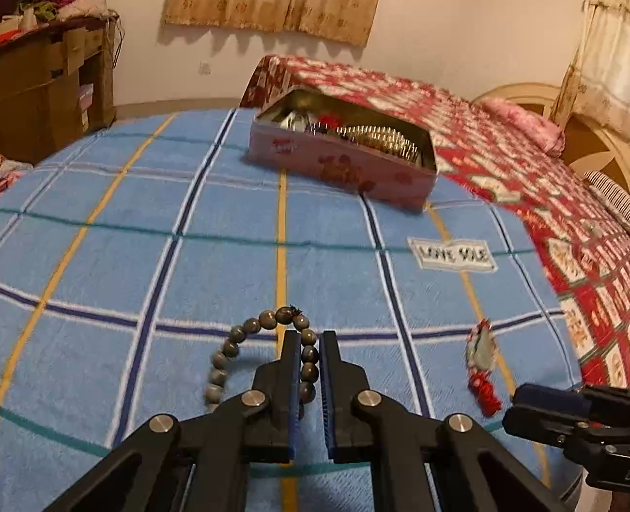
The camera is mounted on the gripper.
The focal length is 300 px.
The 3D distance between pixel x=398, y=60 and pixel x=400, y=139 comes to 245.8cm.
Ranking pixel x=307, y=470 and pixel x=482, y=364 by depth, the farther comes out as pixel x=482, y=364.
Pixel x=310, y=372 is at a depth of 11.7cm.
